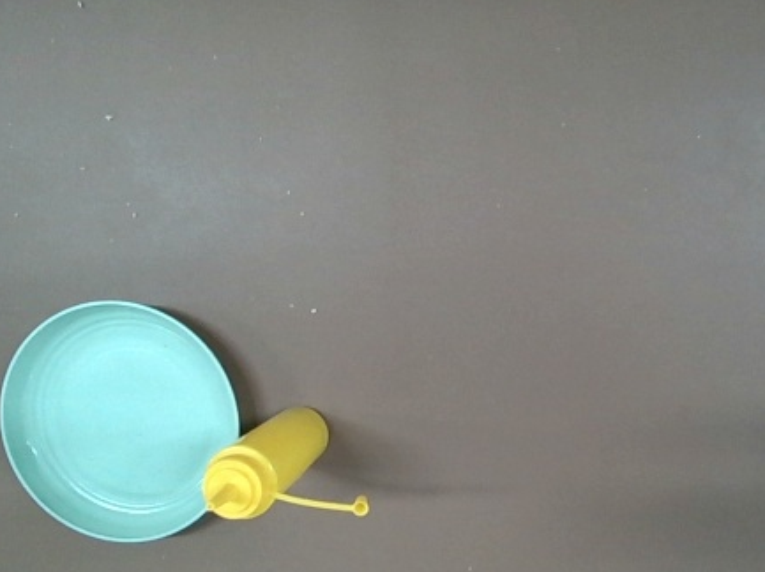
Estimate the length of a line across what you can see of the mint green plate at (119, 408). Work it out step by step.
True size ≈ 19.7 cm
Opposite edges: (69, 527), (161, 313)
Size in pixels = √((161 − 69)² + (527 − 313)²) = 233 px
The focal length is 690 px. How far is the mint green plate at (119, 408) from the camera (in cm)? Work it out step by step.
Depth = focal length × true size ÷ size in pixels = 690 × 19.7 ÷ 233 = 58.3 cm
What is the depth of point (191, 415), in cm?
55.7
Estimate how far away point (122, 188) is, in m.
0.55
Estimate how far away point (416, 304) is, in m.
0.54
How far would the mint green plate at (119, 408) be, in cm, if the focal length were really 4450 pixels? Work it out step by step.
Depth = focal length × true size ÷ size in pixels = 4450 × 19.7 ÷ 233 = 376.2 cm
